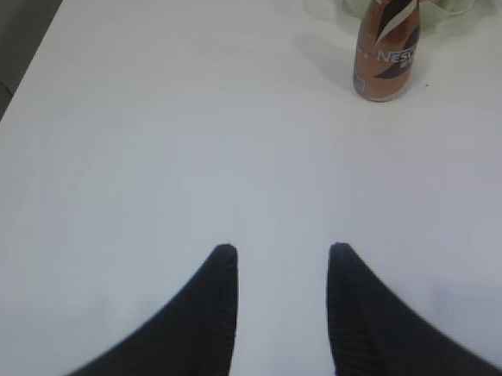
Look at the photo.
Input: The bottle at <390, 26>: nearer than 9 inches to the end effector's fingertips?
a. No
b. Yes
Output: a
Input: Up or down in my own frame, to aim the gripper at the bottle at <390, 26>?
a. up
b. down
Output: a
